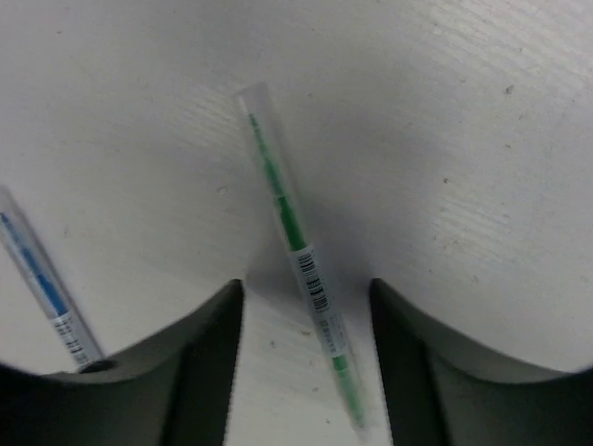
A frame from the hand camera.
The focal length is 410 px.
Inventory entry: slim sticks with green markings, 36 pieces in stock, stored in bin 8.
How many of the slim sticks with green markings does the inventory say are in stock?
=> The inventory lists 36 pieces in stock.
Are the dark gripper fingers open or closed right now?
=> The gripper is open, with a clear gap between its two fingers.
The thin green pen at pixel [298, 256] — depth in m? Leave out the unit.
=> 0.149
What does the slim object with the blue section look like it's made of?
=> It looks like it's made of a smooth, clear or whitish plastic.
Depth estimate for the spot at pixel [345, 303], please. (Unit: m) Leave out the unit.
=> 0.155
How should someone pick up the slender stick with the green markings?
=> Grip it gently across its narrow width near the middle, so it doesn't tip or get crushed.
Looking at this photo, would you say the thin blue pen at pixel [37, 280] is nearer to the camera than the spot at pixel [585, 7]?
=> No.
